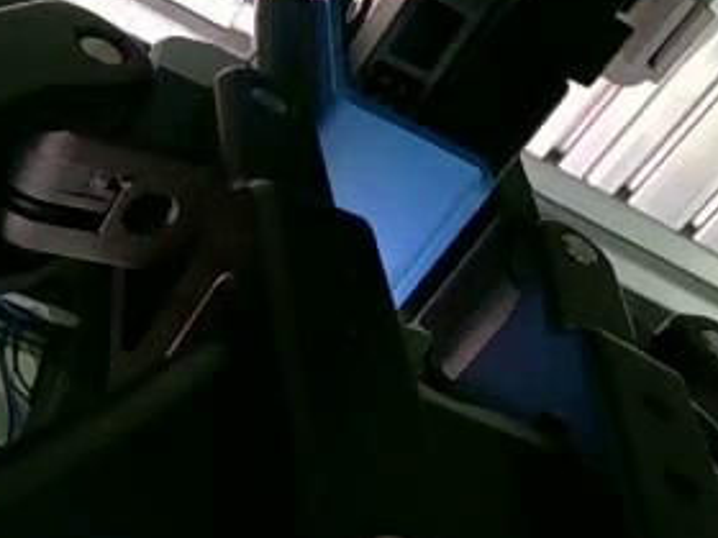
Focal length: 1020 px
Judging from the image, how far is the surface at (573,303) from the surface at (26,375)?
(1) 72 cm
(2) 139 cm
2
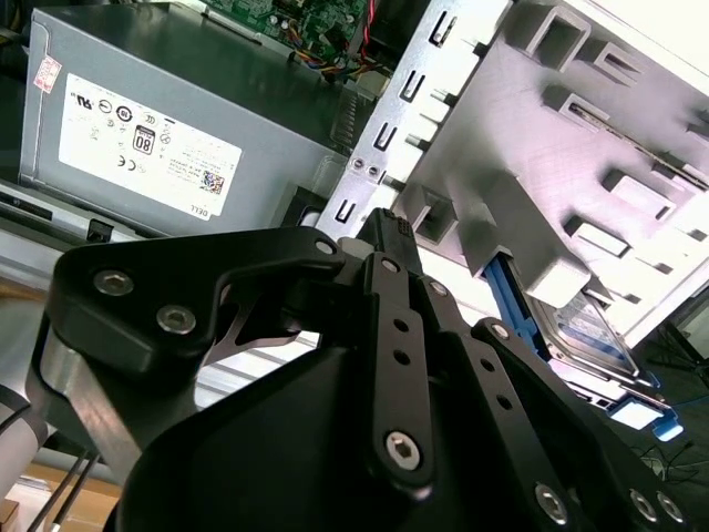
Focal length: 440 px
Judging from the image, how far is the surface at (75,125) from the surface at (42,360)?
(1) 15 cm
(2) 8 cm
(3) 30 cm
1
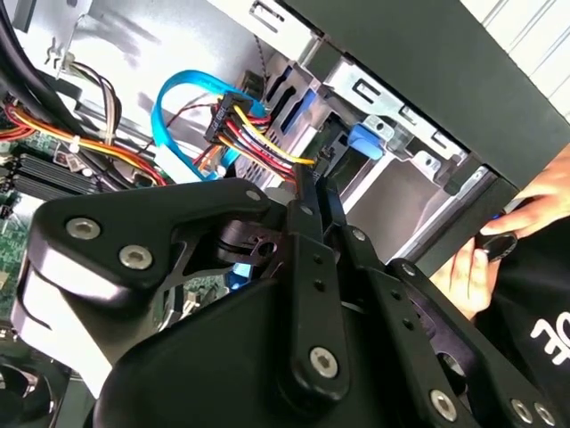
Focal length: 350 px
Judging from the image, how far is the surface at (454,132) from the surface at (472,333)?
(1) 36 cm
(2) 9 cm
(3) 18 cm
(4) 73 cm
2
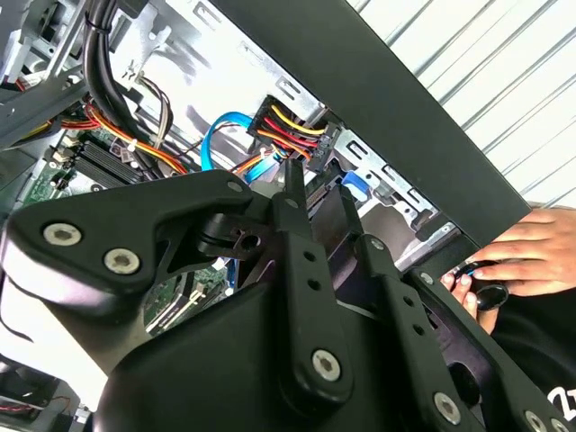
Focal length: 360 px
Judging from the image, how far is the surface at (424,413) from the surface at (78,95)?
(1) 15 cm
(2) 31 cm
2
